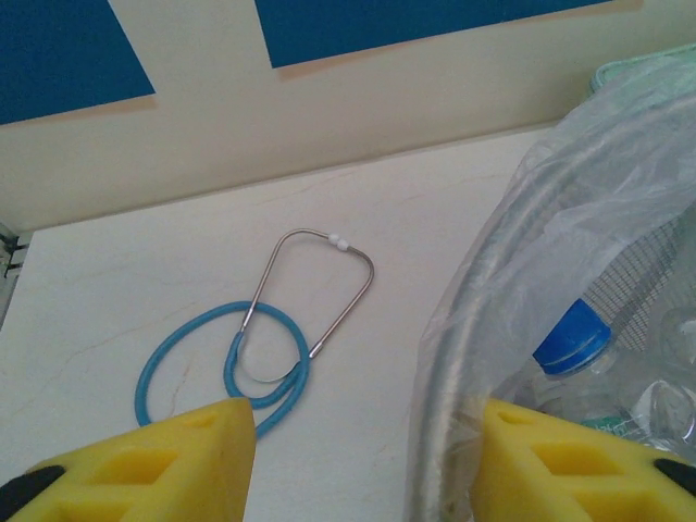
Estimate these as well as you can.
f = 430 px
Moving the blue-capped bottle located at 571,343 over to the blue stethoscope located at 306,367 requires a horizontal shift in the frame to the left.
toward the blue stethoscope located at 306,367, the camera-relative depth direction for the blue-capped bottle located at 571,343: farther
